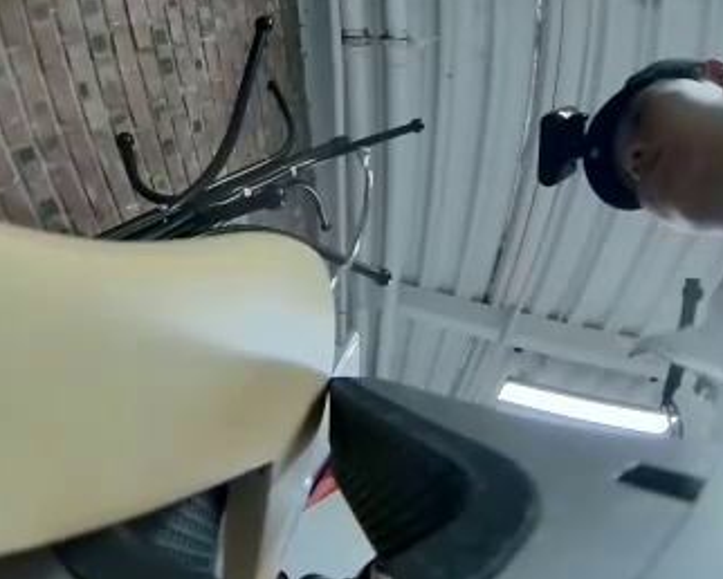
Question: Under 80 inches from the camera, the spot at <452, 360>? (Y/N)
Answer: N

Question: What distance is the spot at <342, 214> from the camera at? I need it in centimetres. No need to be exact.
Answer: 167 centimetres

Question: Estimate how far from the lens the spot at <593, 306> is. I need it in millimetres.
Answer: 1956 millimetres

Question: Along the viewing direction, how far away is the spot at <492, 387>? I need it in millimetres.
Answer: 2725 millimetres

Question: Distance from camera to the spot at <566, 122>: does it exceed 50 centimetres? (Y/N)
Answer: N

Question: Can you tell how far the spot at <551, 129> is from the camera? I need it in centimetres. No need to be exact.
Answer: 37 centimetres

